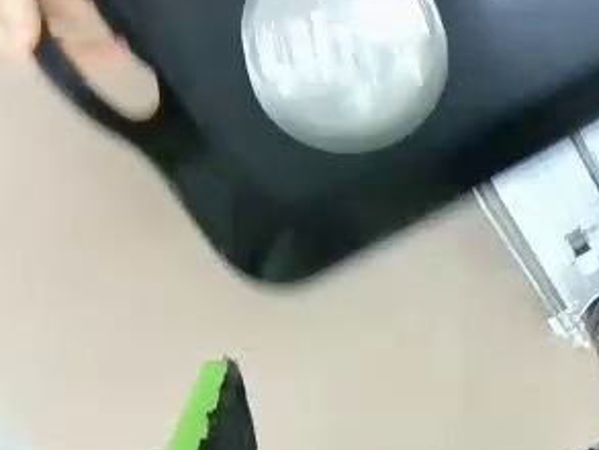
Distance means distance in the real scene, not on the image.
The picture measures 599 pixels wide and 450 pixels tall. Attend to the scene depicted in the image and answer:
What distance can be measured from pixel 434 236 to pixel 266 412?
21.5 centimetres

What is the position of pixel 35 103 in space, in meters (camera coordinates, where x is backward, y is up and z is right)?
(-0.542, 0.089, -0.204)

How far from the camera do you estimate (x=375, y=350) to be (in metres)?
0.586

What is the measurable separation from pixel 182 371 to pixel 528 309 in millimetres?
289

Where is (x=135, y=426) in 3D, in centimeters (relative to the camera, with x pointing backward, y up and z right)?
(-65.1, -18.3, -15.1)

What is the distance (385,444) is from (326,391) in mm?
75

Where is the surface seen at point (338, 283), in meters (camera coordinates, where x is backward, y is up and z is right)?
(-0.567, -0.045, 0.029)

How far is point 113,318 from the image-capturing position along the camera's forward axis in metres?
0.608

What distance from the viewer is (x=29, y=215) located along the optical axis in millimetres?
581

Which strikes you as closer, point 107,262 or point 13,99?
point 13,99

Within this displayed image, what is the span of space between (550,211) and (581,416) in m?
0.199

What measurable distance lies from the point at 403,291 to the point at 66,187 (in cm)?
27.5

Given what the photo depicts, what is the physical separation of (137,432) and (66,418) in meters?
0.071

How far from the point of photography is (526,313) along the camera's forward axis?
0.557 metres

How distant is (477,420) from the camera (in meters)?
0.602

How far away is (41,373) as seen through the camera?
2.115ft

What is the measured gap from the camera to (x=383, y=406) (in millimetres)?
606

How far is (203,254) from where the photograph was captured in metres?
0.572

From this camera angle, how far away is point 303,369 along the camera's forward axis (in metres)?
0.602
